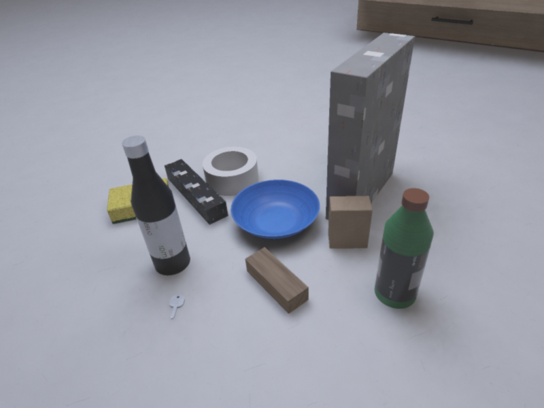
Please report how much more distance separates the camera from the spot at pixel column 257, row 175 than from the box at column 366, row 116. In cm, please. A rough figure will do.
24 centimetres
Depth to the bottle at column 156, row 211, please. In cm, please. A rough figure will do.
55 centimetres
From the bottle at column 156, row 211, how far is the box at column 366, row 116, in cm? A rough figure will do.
33 centimetres
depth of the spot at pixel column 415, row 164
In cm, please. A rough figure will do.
83 centimetres
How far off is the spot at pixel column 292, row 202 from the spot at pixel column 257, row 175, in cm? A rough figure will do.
11 centimetres
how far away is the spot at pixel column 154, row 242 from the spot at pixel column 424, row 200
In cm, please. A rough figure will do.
38 centimetres
